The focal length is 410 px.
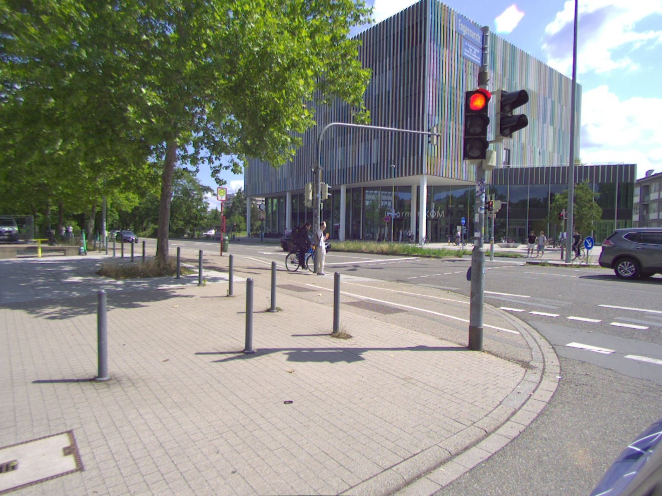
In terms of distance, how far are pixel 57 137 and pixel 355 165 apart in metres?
50.9

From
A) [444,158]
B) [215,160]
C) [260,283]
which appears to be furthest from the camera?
[444,158]

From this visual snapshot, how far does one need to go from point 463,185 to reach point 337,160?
18063mm

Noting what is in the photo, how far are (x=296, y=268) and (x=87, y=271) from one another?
22.0ft

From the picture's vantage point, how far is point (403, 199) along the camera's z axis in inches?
2397

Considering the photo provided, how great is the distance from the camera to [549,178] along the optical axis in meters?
55.6

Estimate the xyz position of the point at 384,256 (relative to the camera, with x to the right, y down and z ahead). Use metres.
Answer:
(3.10, 0.49, 24.12)

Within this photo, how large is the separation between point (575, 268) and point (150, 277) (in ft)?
52.4

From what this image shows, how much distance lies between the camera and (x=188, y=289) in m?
8.84

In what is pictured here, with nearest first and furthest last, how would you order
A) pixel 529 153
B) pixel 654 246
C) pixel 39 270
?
pixel 39 270, pixel 654 246, pixel 529 153

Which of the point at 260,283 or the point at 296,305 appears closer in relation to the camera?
the point at 296,305

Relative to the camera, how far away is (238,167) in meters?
18.2

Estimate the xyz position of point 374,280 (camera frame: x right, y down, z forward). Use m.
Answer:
(1.41, 1.01, 13.46)

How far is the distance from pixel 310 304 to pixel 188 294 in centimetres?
266

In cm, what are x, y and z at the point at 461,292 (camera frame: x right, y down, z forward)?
(338, 113, 1093)

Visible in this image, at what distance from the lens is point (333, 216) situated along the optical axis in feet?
226

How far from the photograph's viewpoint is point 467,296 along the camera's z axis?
33.9ft

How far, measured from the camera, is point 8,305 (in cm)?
700

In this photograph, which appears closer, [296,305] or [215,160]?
[296,305]

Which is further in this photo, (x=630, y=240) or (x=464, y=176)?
(x=464, y=176)

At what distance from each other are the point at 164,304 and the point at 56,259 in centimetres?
1111

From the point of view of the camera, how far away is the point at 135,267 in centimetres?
1161

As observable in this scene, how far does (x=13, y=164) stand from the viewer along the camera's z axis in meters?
11.6
